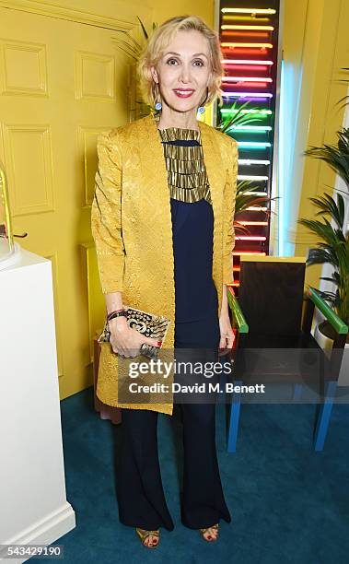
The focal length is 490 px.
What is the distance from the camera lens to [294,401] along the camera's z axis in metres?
2.74

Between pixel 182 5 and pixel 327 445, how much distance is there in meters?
2.44

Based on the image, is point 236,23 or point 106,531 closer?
point 106,531

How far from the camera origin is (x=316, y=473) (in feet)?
7.29

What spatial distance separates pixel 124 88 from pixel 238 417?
1.79m

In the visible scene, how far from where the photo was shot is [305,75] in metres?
2.90

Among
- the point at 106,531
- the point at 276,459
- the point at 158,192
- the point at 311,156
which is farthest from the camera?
the point at 311,156

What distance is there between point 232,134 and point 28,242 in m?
1.33

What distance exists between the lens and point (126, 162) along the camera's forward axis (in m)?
1.44

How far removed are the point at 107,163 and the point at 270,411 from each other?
177cm

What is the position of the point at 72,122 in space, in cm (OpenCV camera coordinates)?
(-50, -78, 240)

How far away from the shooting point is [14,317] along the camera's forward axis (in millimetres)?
1509

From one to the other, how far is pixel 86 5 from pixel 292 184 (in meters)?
1.56

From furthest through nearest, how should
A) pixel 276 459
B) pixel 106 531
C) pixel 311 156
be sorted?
pixel 311 156 → pixel 276 459 → pixel 106 531

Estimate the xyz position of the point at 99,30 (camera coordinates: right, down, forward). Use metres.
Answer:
(-0.37, -1.23, 2.40)

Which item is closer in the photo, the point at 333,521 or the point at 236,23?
the point at 333,521

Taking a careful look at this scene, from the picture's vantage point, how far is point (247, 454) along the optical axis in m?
2.33

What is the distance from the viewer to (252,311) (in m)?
2.64

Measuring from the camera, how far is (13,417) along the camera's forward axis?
161 centimetres

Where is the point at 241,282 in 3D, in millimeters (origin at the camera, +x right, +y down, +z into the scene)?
(357, 2, 2602)

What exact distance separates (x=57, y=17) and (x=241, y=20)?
3.41ft

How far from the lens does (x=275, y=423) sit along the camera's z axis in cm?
257

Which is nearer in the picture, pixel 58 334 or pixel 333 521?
pixel 333 521
